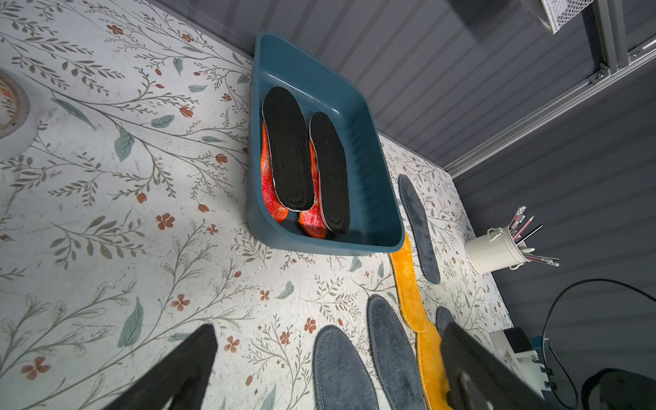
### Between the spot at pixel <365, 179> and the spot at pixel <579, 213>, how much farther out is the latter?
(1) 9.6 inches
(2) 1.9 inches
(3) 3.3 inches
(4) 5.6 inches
(4)

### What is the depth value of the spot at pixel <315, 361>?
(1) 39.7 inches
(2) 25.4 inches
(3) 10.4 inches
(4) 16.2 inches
(3)

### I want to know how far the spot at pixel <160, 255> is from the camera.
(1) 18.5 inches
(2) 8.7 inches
(2)

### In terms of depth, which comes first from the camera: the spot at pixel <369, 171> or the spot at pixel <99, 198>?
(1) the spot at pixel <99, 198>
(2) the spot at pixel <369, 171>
(1)

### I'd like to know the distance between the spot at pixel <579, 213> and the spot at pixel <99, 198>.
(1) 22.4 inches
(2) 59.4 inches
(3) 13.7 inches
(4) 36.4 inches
(4)

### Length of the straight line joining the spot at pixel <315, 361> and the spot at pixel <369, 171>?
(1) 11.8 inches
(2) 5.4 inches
(1)

